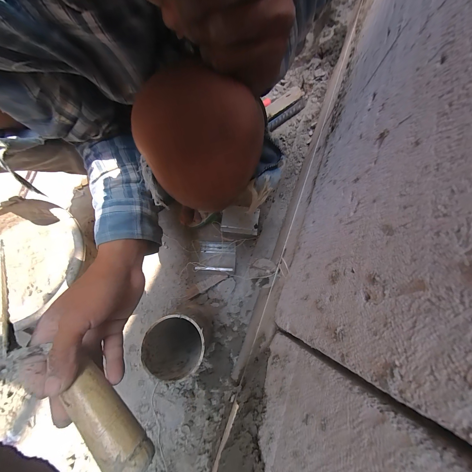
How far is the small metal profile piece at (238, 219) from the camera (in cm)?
51.0
